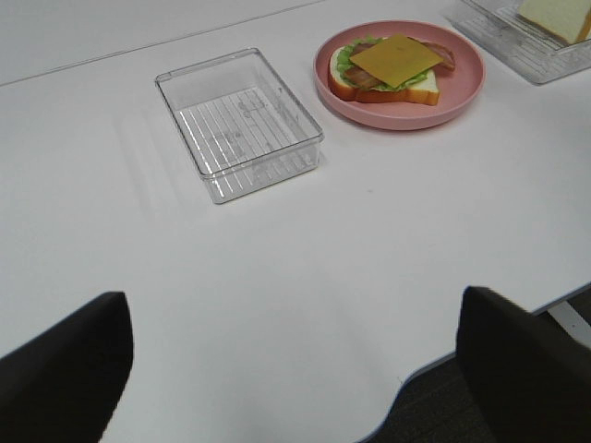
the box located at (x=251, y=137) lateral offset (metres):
0.04 to the left
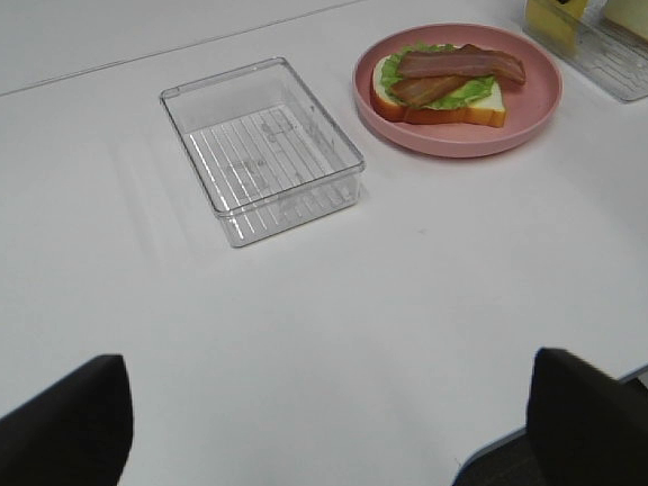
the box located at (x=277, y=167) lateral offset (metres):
0.04 to the left
